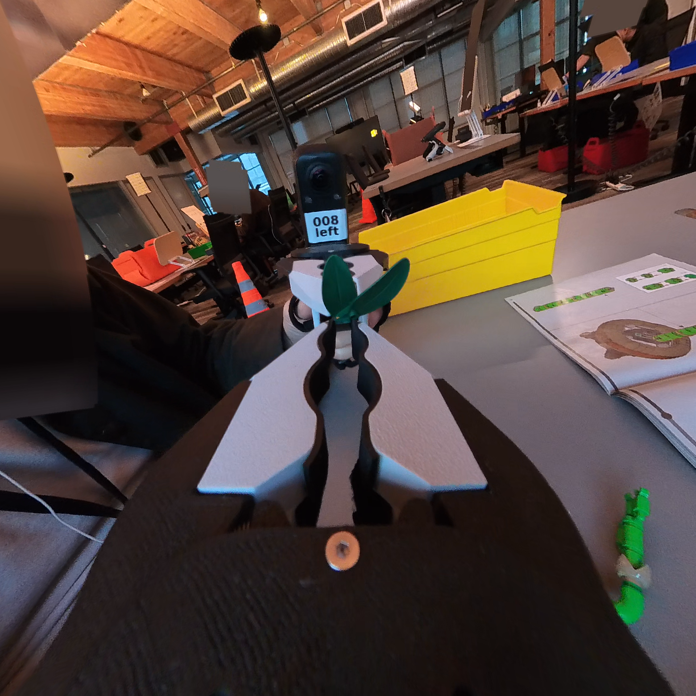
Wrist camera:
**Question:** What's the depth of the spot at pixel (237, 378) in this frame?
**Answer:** 392 millimeters.

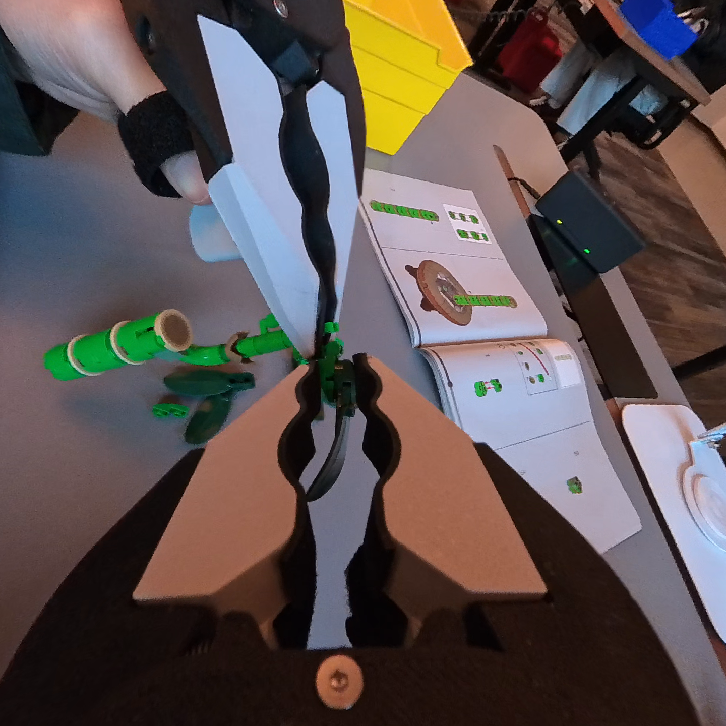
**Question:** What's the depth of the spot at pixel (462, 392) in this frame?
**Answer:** 307 millimeters.

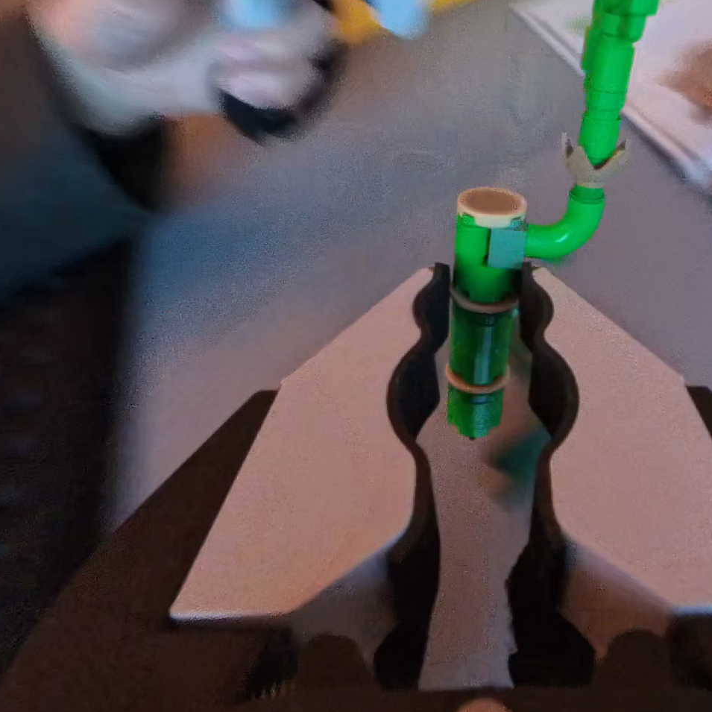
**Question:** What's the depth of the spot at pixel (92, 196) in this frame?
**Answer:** 298 millimeters.

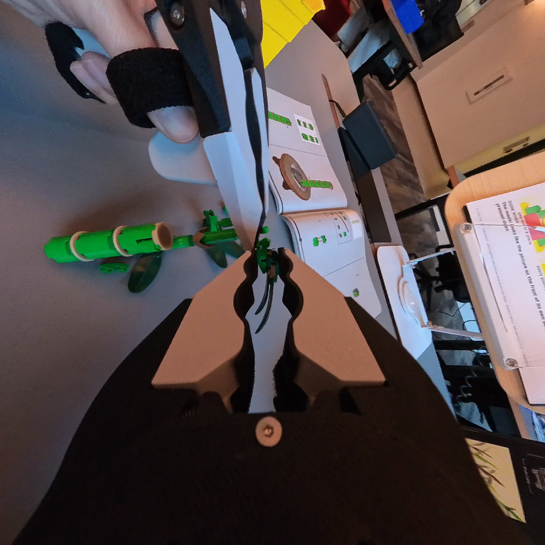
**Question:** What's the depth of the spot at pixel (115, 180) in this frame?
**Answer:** 174 millimeters.

